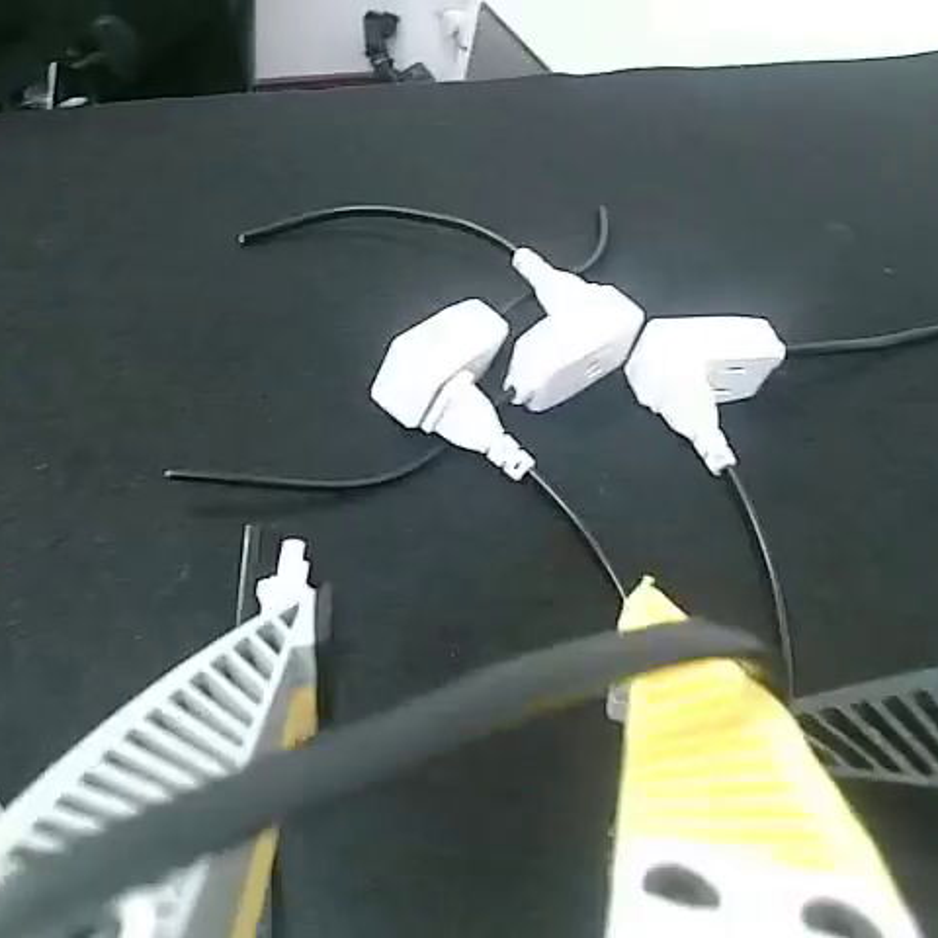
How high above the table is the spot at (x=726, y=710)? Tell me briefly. Relative to the table, the height of the spot at (x=726, y=710) is 0.140 m.
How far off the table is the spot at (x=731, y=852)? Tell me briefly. Measured up from the table, the spot at (x=731, y=852) is at 0.151 m.
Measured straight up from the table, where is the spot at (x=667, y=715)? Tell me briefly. The spot at (x=667, y=715) is 0.138 m above the table.
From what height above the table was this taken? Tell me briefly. The lens's height over the table is 0.229 m.
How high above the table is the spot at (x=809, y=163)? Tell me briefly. The spot at (x=809, y=163) is 0.000 m above the table.
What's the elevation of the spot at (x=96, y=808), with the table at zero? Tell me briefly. Relative to the table, the height of the spot at (x=96, y=808) is 0.141 m.
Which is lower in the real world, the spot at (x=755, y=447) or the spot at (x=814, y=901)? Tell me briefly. Of the spot at (x=755, y=447) and the spot at (x=814, y=901), the spot at (x=755, y=447) is lower.
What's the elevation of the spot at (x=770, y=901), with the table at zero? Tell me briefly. Measured up from the table, the spot at (x=770, y=901) is at 0.155 m.
